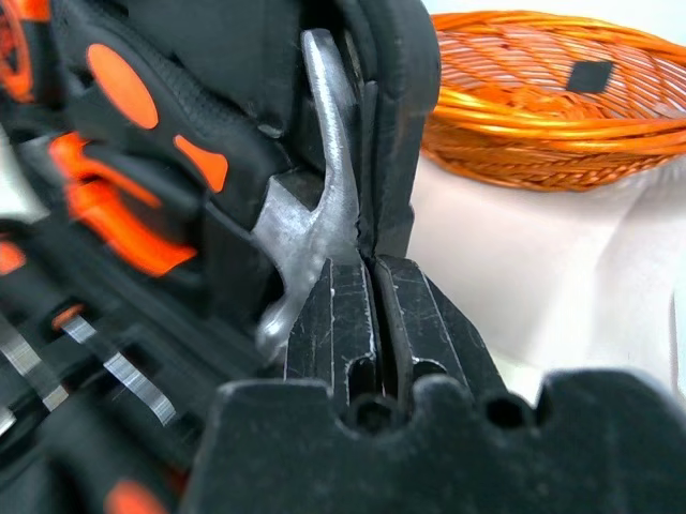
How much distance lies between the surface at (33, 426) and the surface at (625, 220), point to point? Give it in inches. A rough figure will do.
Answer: 13
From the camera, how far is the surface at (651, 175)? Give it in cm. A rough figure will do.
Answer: 30
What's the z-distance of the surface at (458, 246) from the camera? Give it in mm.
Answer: 252
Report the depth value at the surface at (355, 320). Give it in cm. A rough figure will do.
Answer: 7
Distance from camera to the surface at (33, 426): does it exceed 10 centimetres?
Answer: Yes.
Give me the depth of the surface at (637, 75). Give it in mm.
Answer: 297
